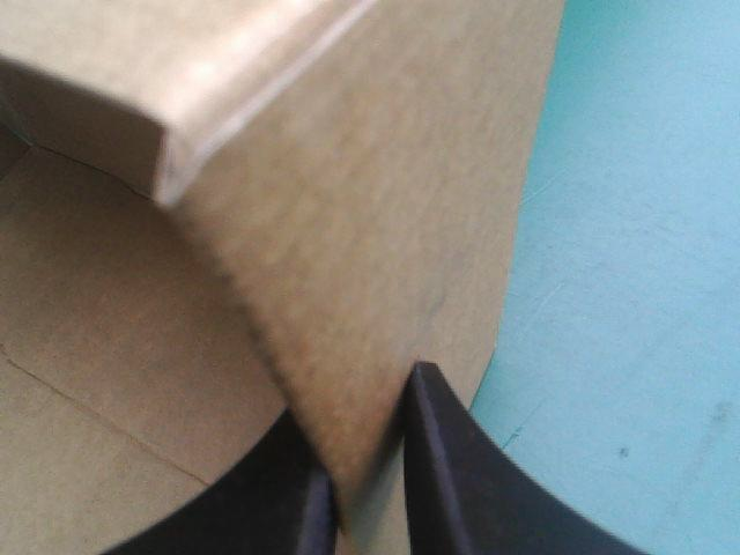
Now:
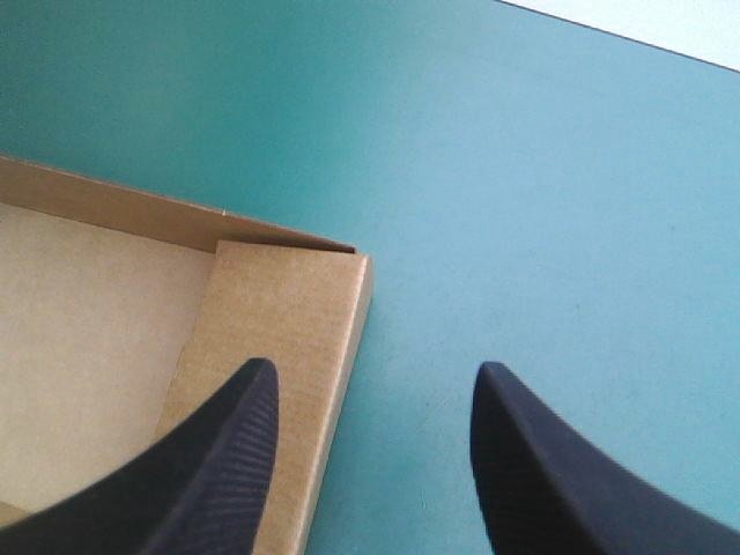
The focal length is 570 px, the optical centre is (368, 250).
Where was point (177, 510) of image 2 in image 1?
on the gripper
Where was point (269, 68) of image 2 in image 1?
out of view
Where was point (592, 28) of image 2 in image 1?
out of view
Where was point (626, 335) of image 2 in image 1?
out of view
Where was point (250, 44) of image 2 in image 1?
out of view
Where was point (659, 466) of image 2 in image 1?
out of view
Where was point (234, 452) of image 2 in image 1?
on the gripper
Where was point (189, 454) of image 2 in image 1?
on the gripper
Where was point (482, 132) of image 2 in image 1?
out of view
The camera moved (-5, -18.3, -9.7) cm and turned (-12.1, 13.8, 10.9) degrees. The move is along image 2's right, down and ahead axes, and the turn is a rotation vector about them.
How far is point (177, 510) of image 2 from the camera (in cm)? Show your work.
Same point in image 1: it moves with the camera, so can't triangulate
Estimated depth ≈ 6.7 cm
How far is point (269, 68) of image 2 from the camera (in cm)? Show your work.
Same point in image 1: out of view, so can't triangulate
Estimated depth ≈ 41.2 cm
